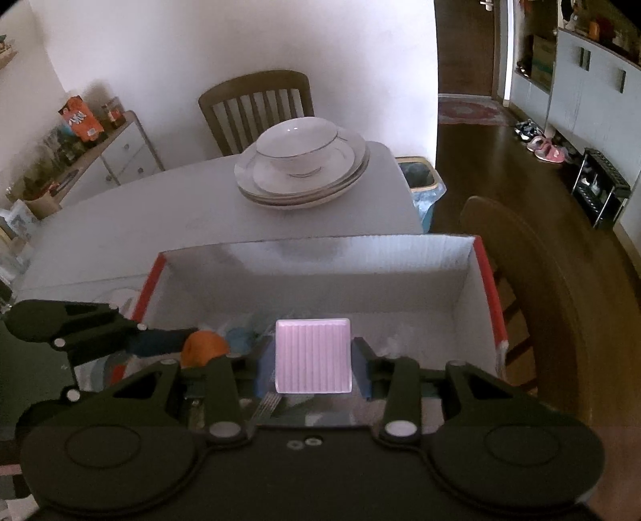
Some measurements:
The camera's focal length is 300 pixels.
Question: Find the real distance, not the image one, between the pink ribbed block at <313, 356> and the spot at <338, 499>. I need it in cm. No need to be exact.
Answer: 11 cm.

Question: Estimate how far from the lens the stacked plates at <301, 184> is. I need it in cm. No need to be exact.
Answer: 41 cm.

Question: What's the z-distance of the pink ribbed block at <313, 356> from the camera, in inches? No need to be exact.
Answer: 6 in.

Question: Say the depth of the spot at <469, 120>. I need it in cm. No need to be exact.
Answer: 195 cm.

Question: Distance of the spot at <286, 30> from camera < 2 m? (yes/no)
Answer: Yes.

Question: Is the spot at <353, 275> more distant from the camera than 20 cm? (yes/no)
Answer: Yes.

